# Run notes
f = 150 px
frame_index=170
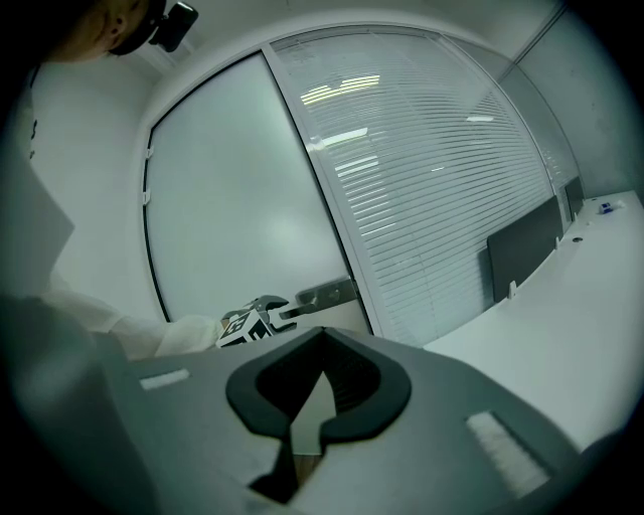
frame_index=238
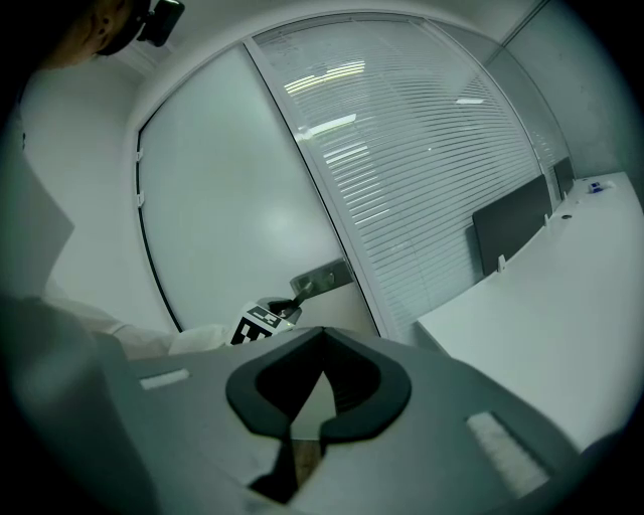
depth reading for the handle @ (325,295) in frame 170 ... 408mm
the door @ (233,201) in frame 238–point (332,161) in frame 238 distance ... 350mm
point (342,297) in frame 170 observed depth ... 405mm
